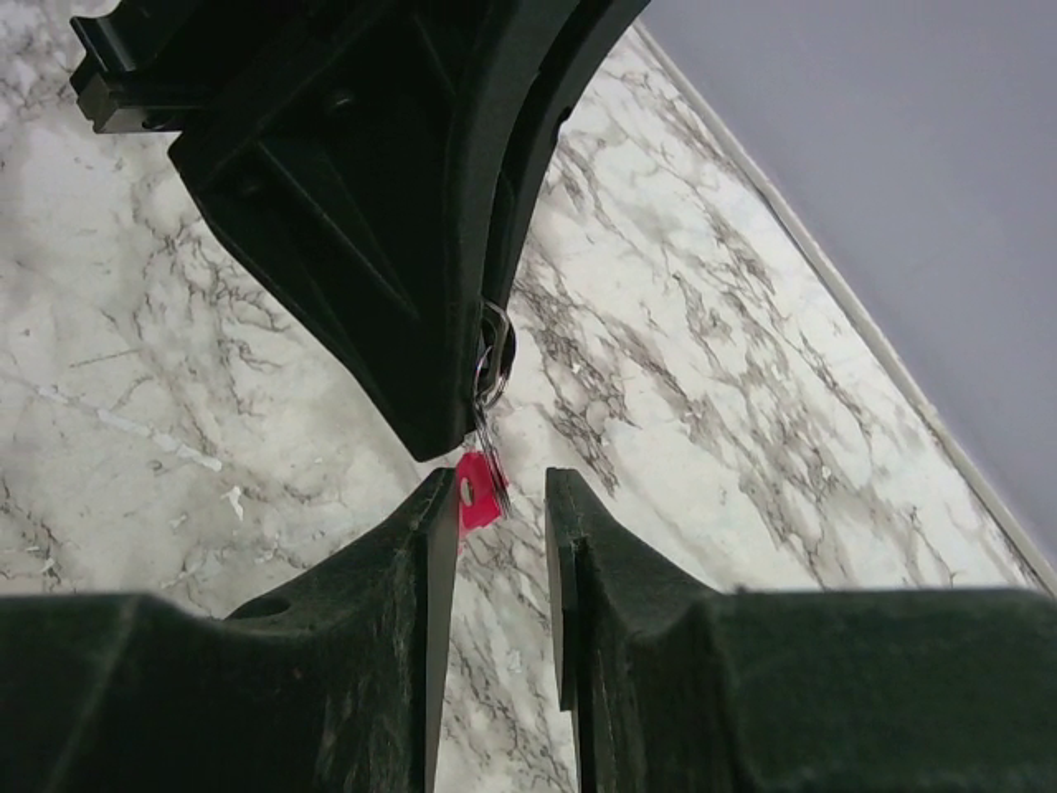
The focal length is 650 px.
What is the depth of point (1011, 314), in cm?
52.0
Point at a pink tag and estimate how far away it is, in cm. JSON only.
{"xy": [479, 504], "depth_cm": 17.0}
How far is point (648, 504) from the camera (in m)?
0.401
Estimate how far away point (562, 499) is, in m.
0.120
